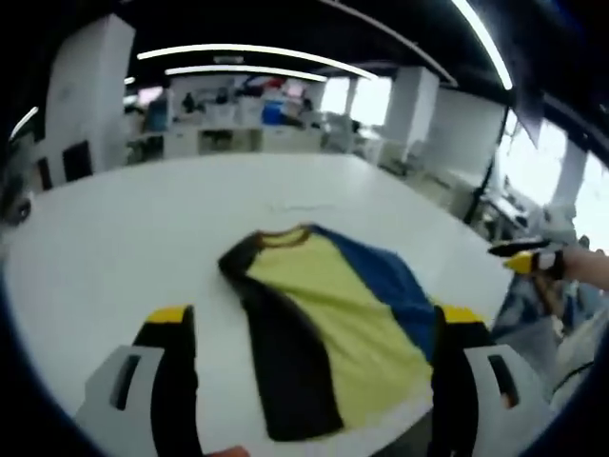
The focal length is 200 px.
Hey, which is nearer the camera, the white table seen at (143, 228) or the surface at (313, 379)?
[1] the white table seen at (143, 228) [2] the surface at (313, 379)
[2] the surface at (313, 379)
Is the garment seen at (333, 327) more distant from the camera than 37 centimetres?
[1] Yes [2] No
[2] No
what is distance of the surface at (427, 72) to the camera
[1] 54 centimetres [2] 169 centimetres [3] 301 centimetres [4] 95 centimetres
[3] 301 centimetres
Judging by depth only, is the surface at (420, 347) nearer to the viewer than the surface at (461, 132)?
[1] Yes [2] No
[1] Yes
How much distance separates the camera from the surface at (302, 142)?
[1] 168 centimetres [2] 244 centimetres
[2] 244 centimetres
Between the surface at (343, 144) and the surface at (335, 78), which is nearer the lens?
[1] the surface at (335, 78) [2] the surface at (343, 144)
[2] the surface at (343, 144)
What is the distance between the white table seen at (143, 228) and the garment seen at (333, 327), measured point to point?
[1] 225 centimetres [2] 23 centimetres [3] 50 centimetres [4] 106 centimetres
[3] 50 centimetres
